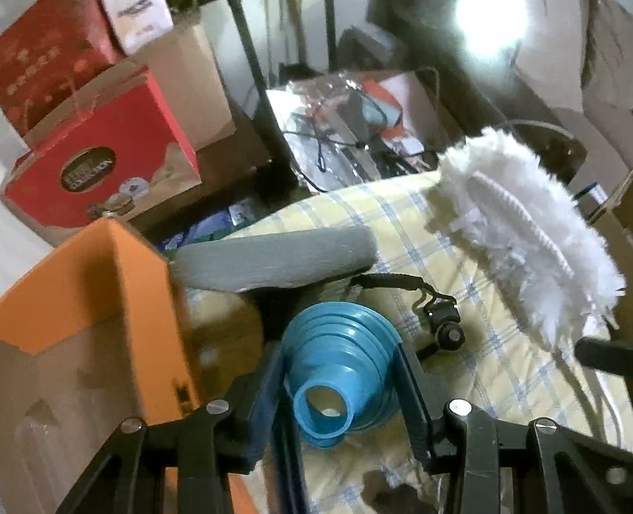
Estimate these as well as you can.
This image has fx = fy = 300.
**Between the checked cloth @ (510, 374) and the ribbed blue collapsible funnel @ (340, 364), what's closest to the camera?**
ribbed blue collapsible funnel

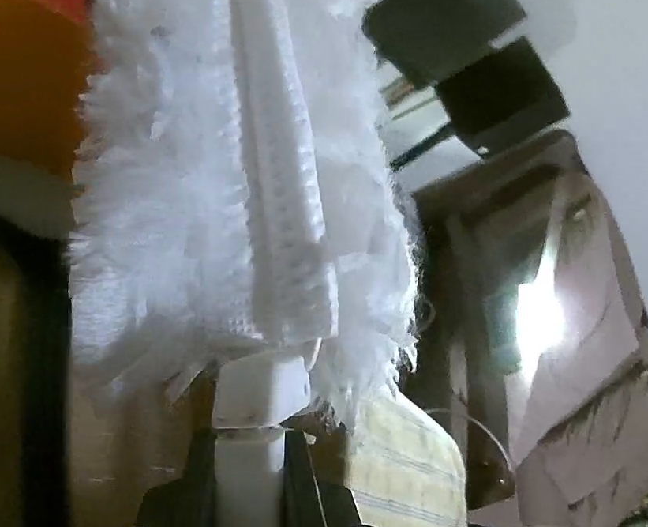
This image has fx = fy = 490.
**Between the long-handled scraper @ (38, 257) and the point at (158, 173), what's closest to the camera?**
point at (158, 173)

